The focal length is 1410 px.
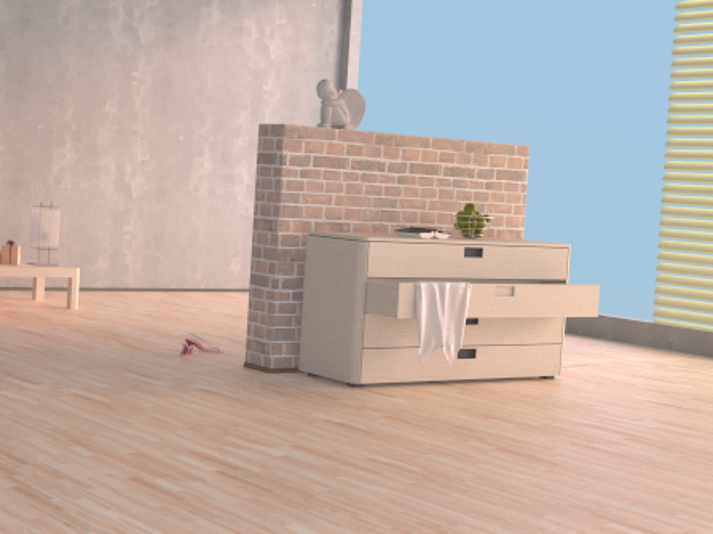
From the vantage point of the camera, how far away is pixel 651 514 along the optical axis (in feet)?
12.3

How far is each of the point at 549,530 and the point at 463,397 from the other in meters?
2.15

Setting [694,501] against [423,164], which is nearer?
[694,501]

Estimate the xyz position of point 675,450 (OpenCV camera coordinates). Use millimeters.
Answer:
(1065, 613, 4750)

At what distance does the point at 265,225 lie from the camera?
604cm

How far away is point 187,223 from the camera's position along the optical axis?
9.89 meters

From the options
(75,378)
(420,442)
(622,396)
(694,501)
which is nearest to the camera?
(694,501)

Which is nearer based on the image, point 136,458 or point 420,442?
point 136,458

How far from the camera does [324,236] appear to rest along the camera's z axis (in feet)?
19.3

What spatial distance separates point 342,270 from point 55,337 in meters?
1.75

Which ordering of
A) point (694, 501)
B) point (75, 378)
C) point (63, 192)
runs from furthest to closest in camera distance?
point (63, 192) → point (75, 378) → point (694, 501)

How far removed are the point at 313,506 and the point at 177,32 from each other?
6605mm

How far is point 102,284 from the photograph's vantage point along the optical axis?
31.3 ft

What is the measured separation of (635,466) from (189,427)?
1425 millimetres

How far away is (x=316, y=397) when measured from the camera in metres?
5.40

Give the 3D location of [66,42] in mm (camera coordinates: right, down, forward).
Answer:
(-1903, -1475, 9230)

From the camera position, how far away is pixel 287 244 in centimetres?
600

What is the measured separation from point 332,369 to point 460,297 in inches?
23.9

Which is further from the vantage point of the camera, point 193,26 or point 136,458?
point 193,26

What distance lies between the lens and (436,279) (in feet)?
20.0

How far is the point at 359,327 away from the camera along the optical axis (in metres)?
5.70

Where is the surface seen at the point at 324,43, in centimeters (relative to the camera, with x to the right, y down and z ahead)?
(-24, -165, 1045)

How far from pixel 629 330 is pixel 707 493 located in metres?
4.20
